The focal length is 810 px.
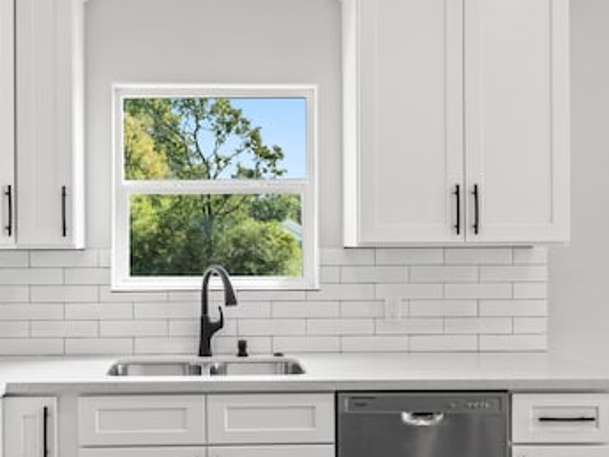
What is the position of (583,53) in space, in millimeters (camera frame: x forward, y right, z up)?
(3438, 1112, 704)

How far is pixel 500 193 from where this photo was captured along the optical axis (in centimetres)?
300

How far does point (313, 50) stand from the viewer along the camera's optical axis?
128 inches

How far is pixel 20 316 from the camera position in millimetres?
3044

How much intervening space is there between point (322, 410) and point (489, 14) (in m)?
1.52

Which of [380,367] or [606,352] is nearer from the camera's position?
[380,367]

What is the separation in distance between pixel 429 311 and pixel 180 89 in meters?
1.33

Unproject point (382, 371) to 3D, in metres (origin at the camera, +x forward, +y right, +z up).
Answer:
(2.79, 0.26, -0.48)

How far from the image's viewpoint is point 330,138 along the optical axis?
3261mm

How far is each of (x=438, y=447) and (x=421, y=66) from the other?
4.33 feet

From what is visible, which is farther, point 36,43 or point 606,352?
point 606,352

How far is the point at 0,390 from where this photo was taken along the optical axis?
7.96 ft

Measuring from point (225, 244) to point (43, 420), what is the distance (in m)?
1.09

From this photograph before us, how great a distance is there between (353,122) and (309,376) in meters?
0.95

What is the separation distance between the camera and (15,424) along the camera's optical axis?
2497 mm

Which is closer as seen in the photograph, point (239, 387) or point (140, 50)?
point (239, 387)

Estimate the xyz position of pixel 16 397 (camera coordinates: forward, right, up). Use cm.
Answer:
(251, -92, -55)

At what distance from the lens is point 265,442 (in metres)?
2.61

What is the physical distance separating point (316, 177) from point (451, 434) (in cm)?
114

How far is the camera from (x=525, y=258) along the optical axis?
3.35m

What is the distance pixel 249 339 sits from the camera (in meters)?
3.19
